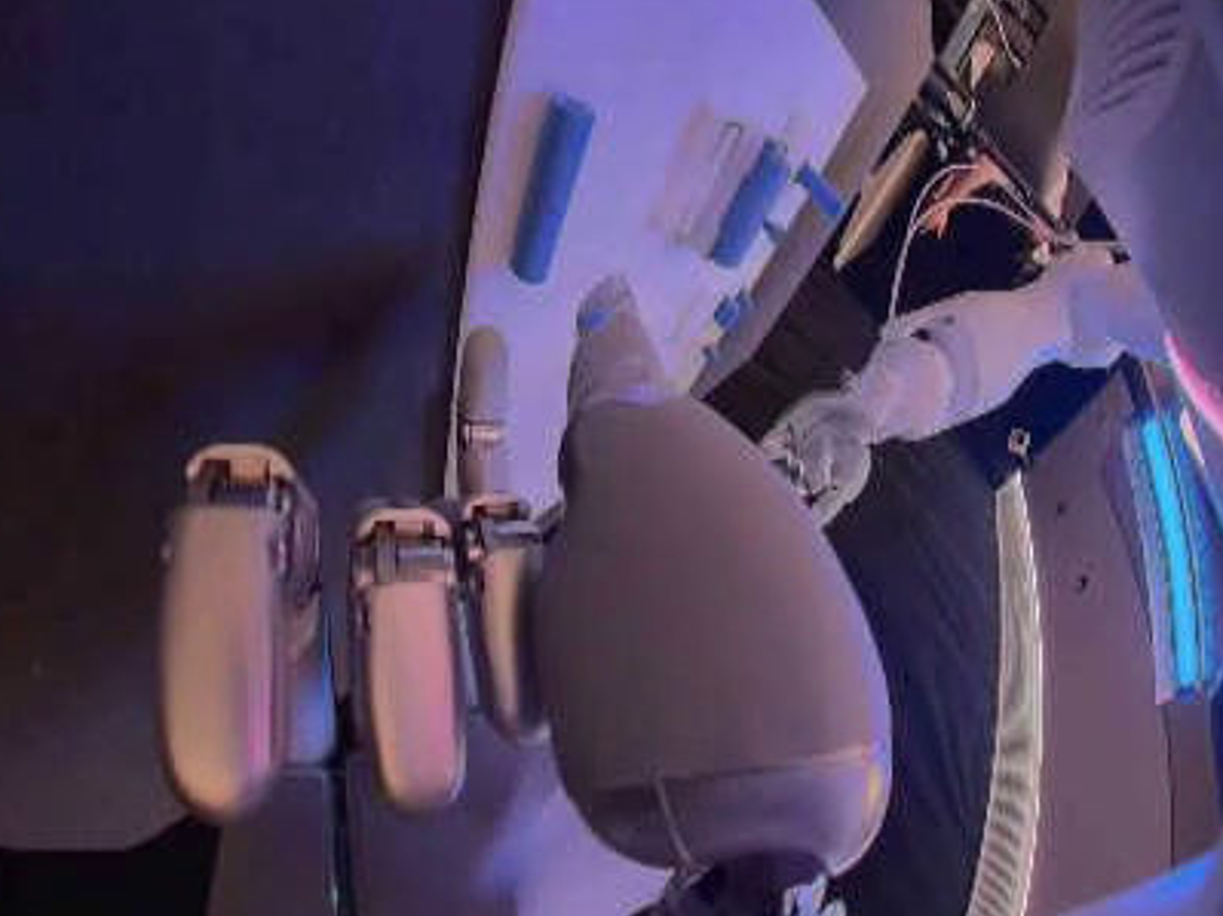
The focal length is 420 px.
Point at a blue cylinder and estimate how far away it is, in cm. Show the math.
Pixel: (565, 136)
Opposite edges: (521, 280), (576, 98)
Size in the image = √((576 - 521)² + (280 - 98)²) = 190 px
Physical size ≈ 5.1 cm
Distance from the camera = focal length × physical size / size in the image = 420 × 5.1 / 190 = 11.3 cm
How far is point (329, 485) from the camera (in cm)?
15.7
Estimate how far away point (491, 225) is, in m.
0.130
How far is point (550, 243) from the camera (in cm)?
12.8
